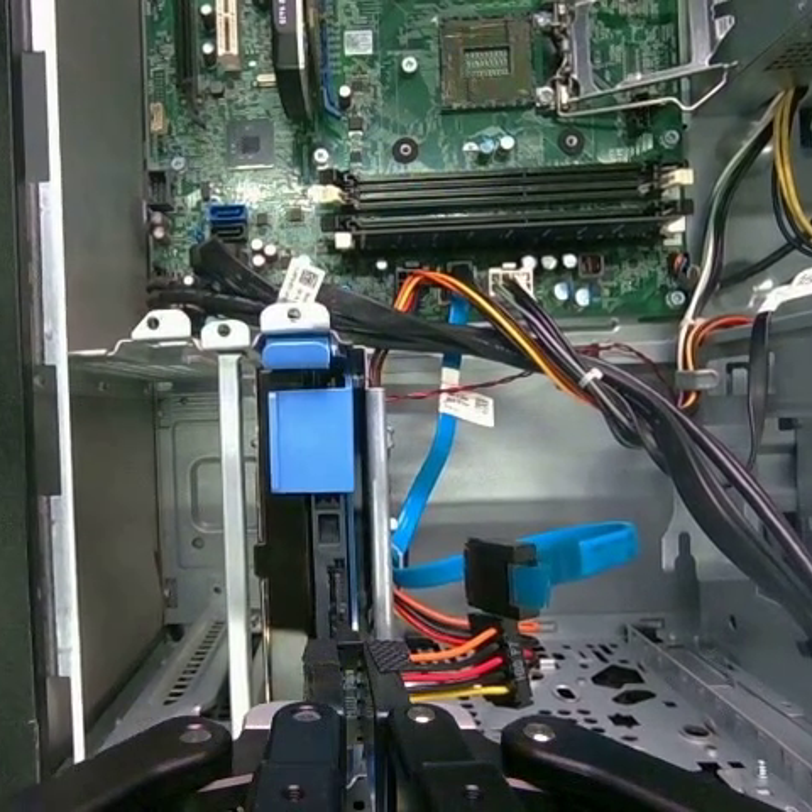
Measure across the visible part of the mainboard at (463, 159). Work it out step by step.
True span ≈ 24.1 cm
Endpoints: (149, 159), (680, 159)
Span in the image = 680 − 149 = 531 px
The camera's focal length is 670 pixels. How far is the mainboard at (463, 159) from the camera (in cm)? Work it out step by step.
Depth = focal length × true span / span in the image = 670 × 24.1 / 531 = 30.4 cm
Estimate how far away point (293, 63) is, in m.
0.24
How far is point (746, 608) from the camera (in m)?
0.27
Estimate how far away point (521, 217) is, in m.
0.29
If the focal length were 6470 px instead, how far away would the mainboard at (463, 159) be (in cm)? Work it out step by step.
Depth = focal length × true span / span in the image = 6470 × 24.1 / 531 = 293.6 cm
